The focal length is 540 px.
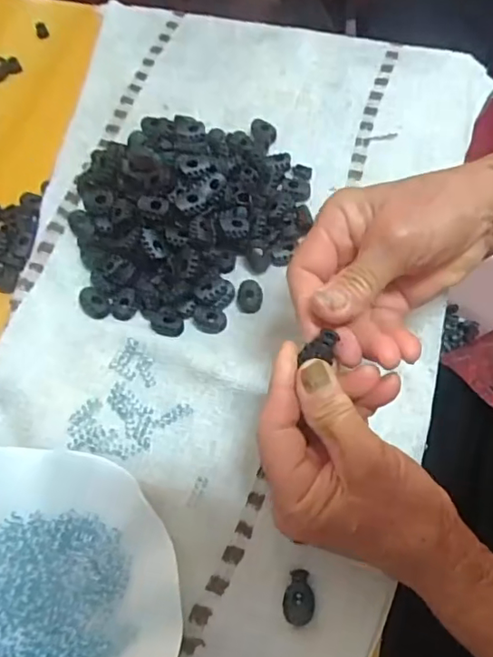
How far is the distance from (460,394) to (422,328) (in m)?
0.104

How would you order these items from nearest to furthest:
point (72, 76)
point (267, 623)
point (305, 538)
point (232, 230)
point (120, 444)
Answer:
point (305, 538) → point (267, 623) → point (120, 444) → point (232, 230) → point (72, 76)

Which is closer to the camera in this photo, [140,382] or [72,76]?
[140,382]

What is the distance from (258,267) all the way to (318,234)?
0.355 feet

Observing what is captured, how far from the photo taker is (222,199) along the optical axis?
1.290 ft

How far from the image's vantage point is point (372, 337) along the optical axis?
0.907 ft

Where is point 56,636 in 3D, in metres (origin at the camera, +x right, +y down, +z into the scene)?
(-0.098, 0.161, 0.277)

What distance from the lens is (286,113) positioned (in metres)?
0.465

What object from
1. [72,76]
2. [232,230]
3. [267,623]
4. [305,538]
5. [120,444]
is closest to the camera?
[305,538]

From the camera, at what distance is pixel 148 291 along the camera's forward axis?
0.381 metres

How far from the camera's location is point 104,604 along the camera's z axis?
0.284 meters

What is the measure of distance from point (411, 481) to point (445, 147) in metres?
0.317

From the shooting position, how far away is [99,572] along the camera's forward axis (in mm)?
291

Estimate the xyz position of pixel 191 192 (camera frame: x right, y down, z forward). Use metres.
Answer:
(-0.036, -0.092, 0.389)

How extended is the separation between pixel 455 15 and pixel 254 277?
56.3cm

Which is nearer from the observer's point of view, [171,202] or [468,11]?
[171,202]

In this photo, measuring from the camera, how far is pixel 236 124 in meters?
0.472

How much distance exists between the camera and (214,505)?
0.316 meters

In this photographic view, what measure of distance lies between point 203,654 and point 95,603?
0.064m

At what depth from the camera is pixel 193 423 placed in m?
0.344

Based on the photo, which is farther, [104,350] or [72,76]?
[72,76]

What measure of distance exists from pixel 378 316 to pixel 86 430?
0.192 meters

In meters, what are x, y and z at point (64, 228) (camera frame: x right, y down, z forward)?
(-0.127, -0.069, 0.406)
